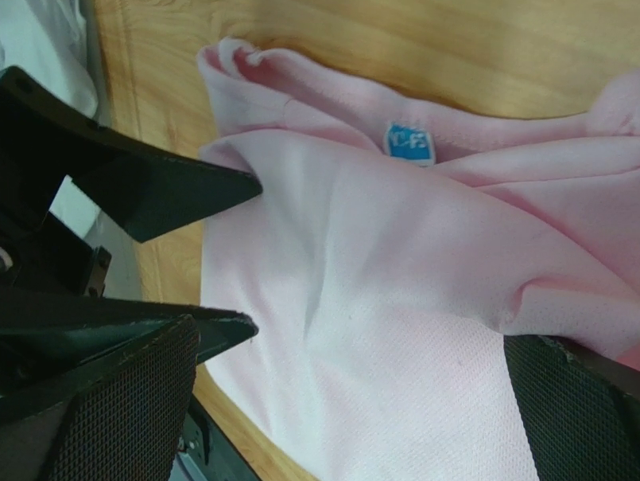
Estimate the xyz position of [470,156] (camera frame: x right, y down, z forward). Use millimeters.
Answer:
(50, -28, 168)

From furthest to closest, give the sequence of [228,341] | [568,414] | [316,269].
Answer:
[316,269], [228,341], [568,414]

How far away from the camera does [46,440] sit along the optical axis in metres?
0.077

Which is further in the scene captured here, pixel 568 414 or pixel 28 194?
pixel 28 194

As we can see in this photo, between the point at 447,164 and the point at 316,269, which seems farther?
the point at 316,269

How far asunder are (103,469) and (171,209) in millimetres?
192

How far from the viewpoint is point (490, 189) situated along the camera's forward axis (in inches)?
6.01

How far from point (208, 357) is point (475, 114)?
0.134 meters

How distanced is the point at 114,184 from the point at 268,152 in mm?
82

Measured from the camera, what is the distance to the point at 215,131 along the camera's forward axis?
0.320 metres

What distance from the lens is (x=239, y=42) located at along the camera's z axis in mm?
252

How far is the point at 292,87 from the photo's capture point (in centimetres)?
23.5

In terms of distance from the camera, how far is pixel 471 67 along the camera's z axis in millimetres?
169

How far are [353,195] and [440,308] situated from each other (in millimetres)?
55

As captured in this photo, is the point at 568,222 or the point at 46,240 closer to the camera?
the point at 568,222

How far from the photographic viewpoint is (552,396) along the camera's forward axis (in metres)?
0.108

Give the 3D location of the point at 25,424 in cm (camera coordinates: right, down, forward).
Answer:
(-4.1, 2.6, 7.4)

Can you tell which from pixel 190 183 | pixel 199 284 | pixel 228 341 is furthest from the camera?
pixel 199 284

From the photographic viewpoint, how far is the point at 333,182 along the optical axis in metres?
0.197

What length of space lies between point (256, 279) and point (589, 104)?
192 millimetres

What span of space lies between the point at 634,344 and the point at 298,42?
0.185 meters

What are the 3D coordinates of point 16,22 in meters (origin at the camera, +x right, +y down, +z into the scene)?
(-0.231, -0.166, 0.412)

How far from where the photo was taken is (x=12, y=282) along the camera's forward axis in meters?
0.216
